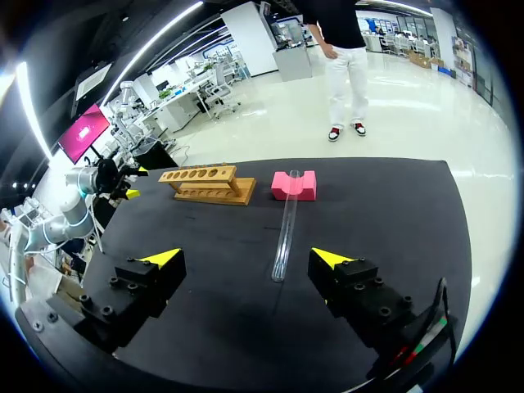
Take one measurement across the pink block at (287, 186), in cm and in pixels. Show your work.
Real size ≈ 8.1 cm
Opposite edges: (271, 186), (315, 186)
Size in pixels = 315 - 271 = 44 px
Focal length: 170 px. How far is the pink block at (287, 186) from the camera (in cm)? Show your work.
Distance = focal length * real size / size in pixels = 170 * 8.1 / 44 = 31.3 cm
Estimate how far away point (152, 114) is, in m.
3.210
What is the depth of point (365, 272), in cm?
6.7
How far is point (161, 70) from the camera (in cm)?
467.9
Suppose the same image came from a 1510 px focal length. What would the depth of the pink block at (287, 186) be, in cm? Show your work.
Distance = focal length * real size / size in pixels = 1510 * 8.1 / 44 = 278.0 cm
